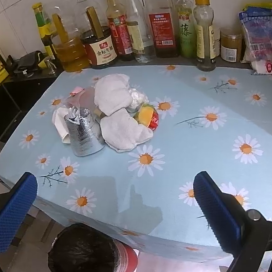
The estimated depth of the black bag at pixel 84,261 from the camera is six hundred twenty-seven millimetres.
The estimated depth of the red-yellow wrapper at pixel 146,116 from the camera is three hundred seventy-eight millimetres.
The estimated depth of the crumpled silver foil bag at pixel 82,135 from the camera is three hundred forty-one millimetres.
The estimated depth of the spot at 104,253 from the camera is six hundred thirty-six millimetres.
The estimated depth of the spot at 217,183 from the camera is two hundred eighty-four millimetres.
